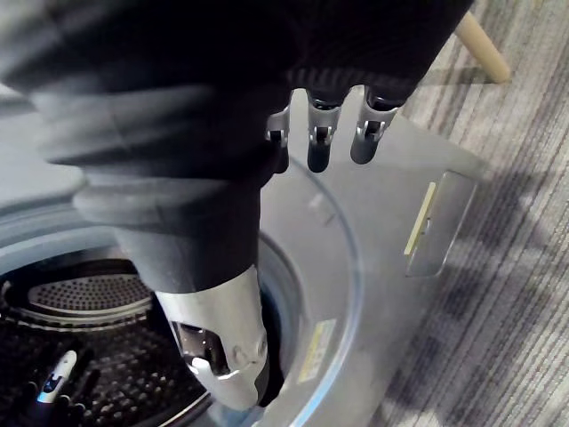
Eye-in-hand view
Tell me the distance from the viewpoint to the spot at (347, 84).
Approximately 74 millimetres
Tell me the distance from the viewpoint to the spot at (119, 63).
Approximately 40 millimetres
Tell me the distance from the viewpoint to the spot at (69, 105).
Approximately 46 millimetres
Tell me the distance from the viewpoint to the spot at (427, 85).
Approximately 464 millimetres
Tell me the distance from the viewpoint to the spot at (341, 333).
Approximately 316 millimetres
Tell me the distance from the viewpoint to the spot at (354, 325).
Approximately 325 millimetres
